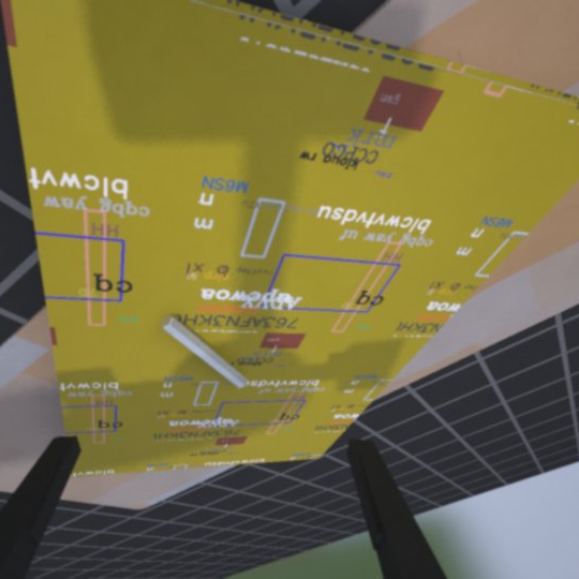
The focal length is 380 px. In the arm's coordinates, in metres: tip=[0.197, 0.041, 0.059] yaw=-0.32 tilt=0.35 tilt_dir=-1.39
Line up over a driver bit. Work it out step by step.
Driver bit: pixel (202, 350)
Going straight down, the gripper lands at: (203, 359)
Error right in the picture ≈ 0.000 m
Error up in the picture ≈ 0.005 m
Picture right, in the arm's axes = (cos(yaw), sin(yaw)) = (cos(-0.32), sin(-0.32)) = (0.949, -0.315)
Picture up, in the arm's axes = (-sin(yaw), cos(yaw)) = (0.315, 0.949)
Move = error right · picture right + error up · picture up = 0.000 · (0.949, -0.315) + 0.005 · (0.315, 0.949) = (0.002, 0.005) m
Target = tip + move = (0.197, 0.041) + (0.002, 0.005) = (0.199, 0.046) m
Length of the move = √(0.002² + 0.005²) = 0.005 m
Lined up to begin with (within 0.02 m)? 0.005 < 0.02, so yes
